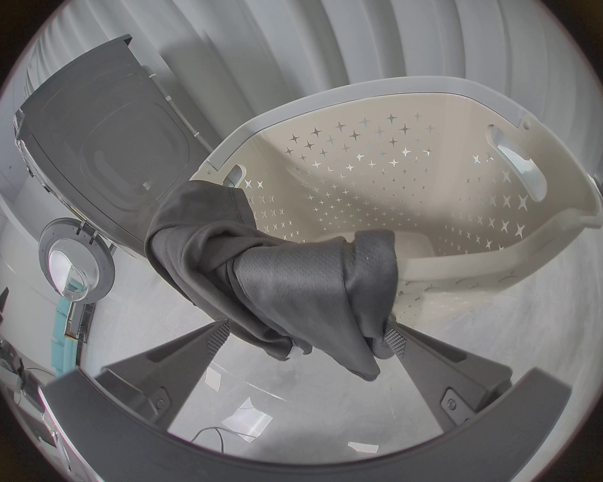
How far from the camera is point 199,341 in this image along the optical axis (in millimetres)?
69

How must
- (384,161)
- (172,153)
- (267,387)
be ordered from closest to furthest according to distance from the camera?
1. (384,161)
2. (267,387)
3. (172,153)

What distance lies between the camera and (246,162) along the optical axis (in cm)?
26.0

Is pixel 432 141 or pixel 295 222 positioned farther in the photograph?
pixel 295 222

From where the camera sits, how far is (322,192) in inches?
14.14

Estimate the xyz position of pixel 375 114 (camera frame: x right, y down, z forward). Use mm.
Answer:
(109, -186, 196)

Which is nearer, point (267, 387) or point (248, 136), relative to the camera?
point (248, 136)

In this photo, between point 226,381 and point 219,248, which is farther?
point 226,381

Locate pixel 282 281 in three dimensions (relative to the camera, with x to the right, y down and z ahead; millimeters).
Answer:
(-10, 22, 89)

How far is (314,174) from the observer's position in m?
0.320

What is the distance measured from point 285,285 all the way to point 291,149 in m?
0.272

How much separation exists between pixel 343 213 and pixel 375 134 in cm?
21.0

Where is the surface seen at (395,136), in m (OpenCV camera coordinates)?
(0.149, -0.165, 0.213)

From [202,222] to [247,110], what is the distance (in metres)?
0.602

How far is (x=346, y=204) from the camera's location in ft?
1.237

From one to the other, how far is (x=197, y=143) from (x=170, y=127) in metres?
0.104

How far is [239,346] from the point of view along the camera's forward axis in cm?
40.6

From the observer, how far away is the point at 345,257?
0.076 m

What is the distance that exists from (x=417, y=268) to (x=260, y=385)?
0.459m

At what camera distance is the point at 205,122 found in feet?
1.635

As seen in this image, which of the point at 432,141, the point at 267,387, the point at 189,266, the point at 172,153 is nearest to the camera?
the point at 189,266

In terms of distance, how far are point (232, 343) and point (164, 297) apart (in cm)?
53.8

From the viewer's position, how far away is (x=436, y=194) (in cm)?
26.3
